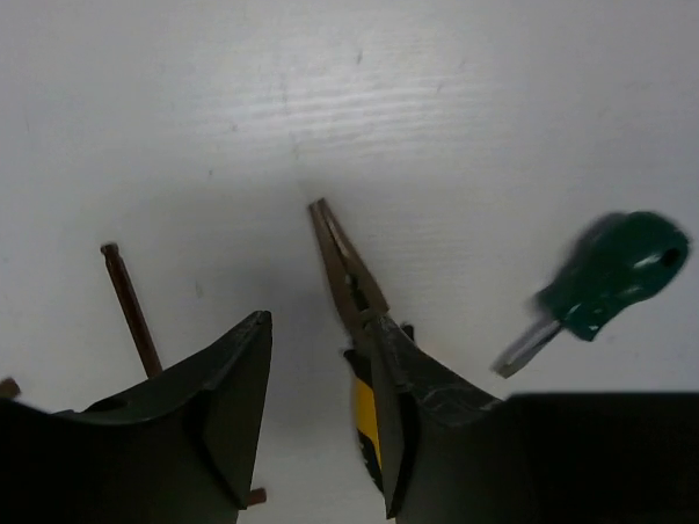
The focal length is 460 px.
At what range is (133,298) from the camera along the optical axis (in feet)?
0.635

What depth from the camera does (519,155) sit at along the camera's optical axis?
19.4 centimetres

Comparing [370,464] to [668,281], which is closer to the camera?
[668,281]

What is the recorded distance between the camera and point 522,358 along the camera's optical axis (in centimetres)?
21.7

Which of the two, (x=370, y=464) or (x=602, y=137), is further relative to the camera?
(x=370, y=464)

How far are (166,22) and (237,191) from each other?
0.068 metres

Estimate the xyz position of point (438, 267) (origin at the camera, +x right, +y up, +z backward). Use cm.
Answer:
(3.9, -0.2, -20.3)

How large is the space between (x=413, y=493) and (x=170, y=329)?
0.542 ft

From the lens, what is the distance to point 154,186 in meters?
0.184

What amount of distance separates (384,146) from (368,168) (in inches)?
0.43

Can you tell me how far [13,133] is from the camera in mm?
174

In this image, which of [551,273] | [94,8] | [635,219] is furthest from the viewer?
[551,273]

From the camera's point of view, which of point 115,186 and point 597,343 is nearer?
point 115,186

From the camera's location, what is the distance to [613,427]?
33 millimetres

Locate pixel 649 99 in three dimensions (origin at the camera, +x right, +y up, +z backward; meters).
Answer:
(0.125, 0.068, -0.193)

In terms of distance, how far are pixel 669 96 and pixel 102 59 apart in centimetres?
22.9

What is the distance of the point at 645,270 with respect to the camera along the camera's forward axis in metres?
0.182

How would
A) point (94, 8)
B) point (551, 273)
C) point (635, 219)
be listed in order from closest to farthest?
point (94, 8) → point (635, 219) → point (551, 273)

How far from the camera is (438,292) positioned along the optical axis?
0.206 meters

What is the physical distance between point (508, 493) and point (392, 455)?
5.1cm

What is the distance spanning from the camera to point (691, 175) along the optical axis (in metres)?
0.203

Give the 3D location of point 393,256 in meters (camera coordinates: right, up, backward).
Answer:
(0.019, 0.002, -0.200)

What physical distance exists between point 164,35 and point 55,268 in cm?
10.6
